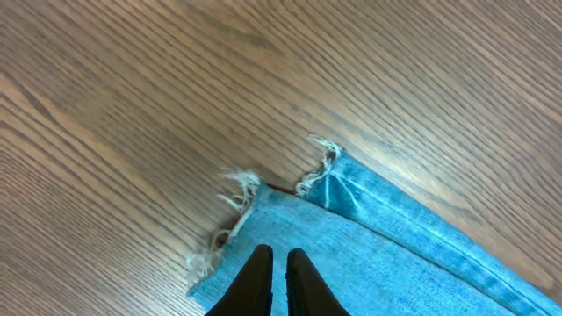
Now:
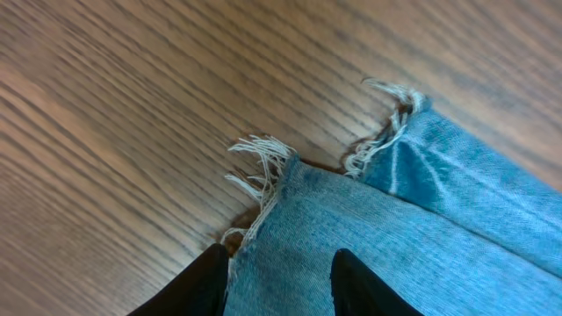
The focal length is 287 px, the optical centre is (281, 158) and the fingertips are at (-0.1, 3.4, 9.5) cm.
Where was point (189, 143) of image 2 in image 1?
[194, 173]
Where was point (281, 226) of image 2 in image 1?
[254, 228]
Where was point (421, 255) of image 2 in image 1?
[344, 248]
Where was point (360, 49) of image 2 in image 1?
[306, 116]
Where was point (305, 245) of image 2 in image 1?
[269, 241]
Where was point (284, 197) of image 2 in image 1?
[256, 209]
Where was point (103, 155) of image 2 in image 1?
[133, 180]
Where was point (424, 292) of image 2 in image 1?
[346, 272]
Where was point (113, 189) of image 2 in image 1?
[138, 203]
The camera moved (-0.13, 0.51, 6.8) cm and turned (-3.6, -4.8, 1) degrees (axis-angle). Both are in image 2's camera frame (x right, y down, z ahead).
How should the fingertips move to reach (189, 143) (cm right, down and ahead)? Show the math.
In image 1: (194, 173)
Lens distortion: small
Corrected for the turn = (194, 173) rotated by (3.6, 4.8, -1) degrees = (220, 156)
Parallax in x = 220 - 189 = 31 px
Pixels from centre = 220 - 281 = -61 px
Depth = (focal length * move right - pixels from centre * move ahead) / parallax = (287 * (-0.13) - (-61) * 6.8) / 31 = (-37.31 - (-414.8)) / 31 = 377.49 / 31 = 12.2 cm
Right of the camera = (x - centre x) * depth / focal length = (189 - 281) * 12.2 / 287 = -3.9 cm
Down from the camera = (y - centre y) * depth / focal length = (143 - 158) * 12.2 / 287 = -0.6 cm
Offset = (right, down, depth) - fingertips = (-3.9, -0.6, 12.2) - (-0.1, 3.4, 9.5) = (-3.8, -4.0, 2.7) cm
Between the fingers? no
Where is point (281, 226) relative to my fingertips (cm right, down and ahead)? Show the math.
In image 1: (254, 228)
Lens distortion: small, but the point shifts too little to triangulate reliably
Estimated depth: about 12.9 cm
Right of the camera = (x - centre x) * depth / focal length = (281 - 281) * 12.9 / 287 = 0.0 cm
Down from the camera = (y - centre y) * depth / focal length = (226 - 158) * 12.9 / 287 = 3.1 cm
Offset = (right, down, depth) - fingertips = (0.0, 3.1, 12.9) - (-0.1, 3.4, 9.5) = (0.1, -0.3, 3.4) cm
Between the fingers? no
